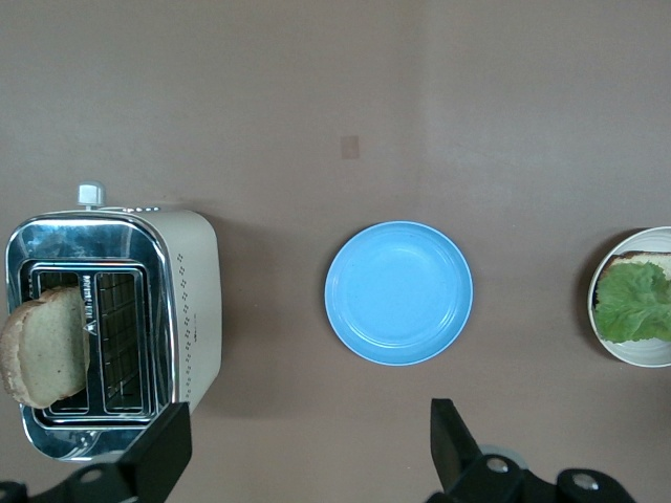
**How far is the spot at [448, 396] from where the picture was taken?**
58.9 cm.

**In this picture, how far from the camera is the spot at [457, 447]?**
11.6 cm.

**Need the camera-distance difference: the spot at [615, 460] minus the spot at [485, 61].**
8.2 cm.

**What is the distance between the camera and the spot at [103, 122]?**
52.8 cm.

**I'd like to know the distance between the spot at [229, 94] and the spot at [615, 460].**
76.9 cm.

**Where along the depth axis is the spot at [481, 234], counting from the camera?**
55.8 cm.

